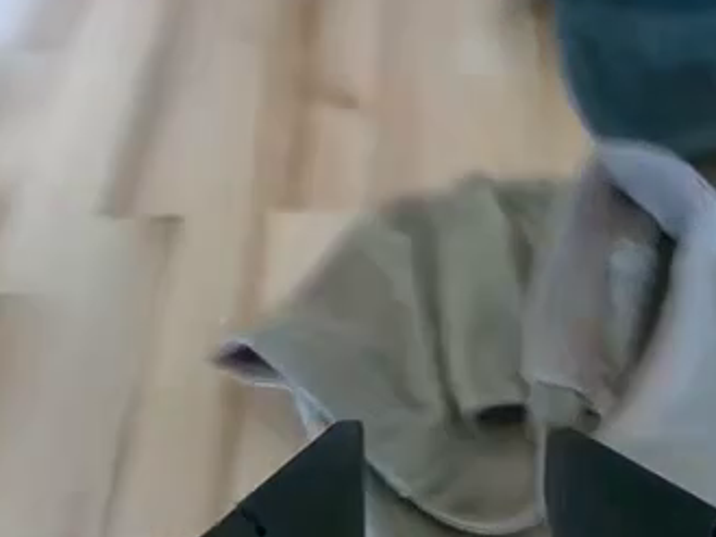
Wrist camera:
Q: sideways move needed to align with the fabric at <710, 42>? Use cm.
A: 15.5 cm to the right
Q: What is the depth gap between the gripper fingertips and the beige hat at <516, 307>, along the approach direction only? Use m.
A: 0.177 m
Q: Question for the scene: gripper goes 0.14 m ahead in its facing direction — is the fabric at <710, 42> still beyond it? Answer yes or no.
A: Yes
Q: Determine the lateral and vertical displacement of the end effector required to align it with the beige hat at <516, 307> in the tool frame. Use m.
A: 0.037 m to the right; 0.033 m down
